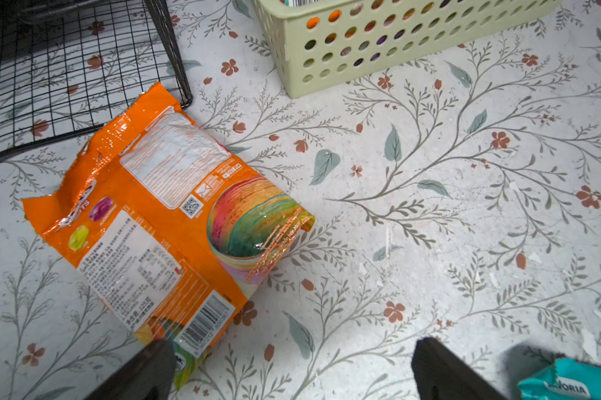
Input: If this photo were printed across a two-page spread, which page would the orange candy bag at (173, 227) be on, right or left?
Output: left
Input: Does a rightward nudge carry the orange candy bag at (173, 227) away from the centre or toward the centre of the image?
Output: toward the centre
